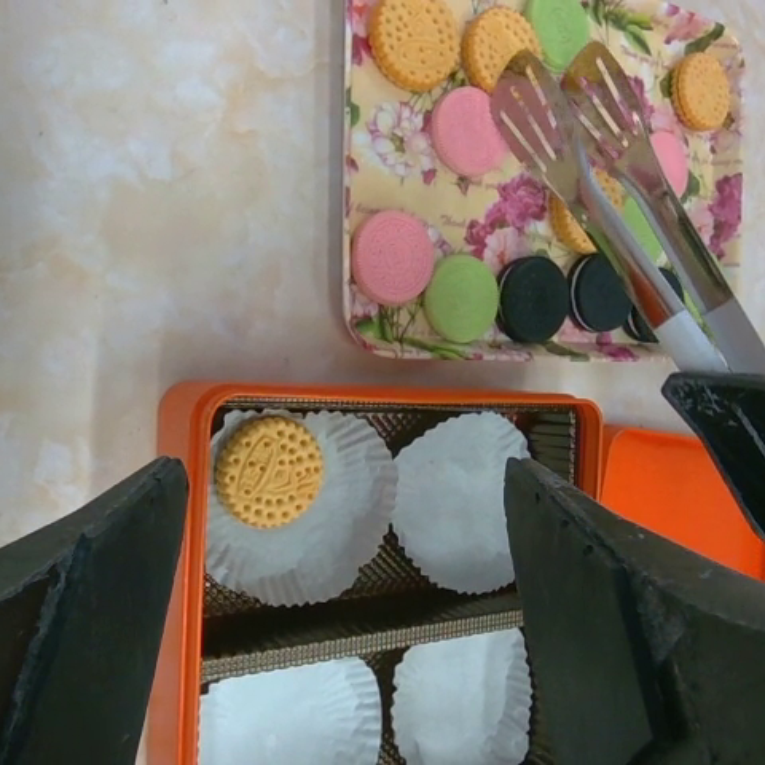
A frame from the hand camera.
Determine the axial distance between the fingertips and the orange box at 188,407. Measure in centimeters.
7.8 cm
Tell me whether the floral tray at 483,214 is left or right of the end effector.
right
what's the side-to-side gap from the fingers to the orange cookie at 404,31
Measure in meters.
0.028 m right
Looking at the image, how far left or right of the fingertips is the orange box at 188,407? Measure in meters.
0.058 m left
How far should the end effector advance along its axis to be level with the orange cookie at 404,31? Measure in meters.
0.255 m
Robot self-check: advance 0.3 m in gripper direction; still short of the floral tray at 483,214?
no
